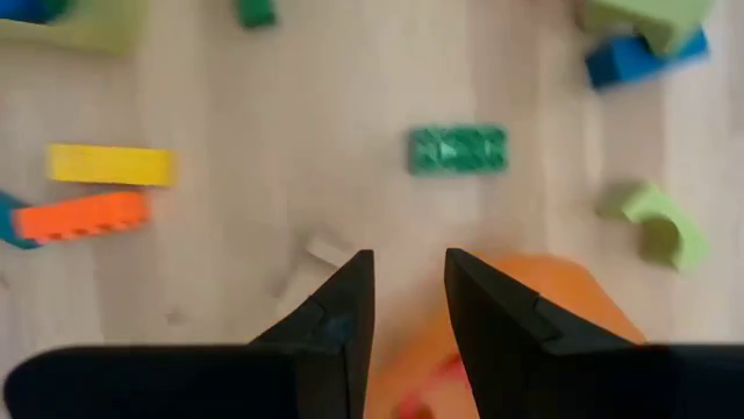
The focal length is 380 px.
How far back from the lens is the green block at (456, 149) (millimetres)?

254 mm

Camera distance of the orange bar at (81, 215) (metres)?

0.238 m

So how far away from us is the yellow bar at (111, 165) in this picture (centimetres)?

25.0 cm

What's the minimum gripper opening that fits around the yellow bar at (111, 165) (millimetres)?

25 mm

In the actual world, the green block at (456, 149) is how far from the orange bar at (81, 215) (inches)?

9.7 in

